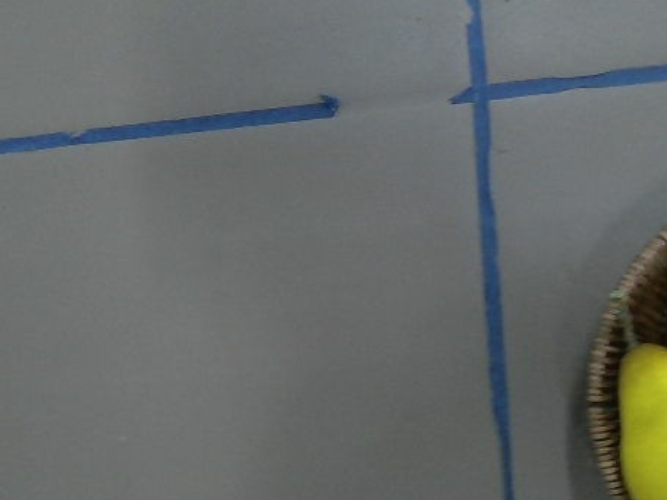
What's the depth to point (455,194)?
approximately 41.4 centimetres

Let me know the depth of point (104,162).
approximately 45.3 centimetres

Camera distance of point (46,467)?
approximately 42.9 centimetres

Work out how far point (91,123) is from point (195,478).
approximately 24.2 centimetres

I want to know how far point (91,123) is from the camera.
approximately 45.9 centimetres

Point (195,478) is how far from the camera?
approximately 41.4 centimetres

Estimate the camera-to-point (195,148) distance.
approximately 44.5 centimetres

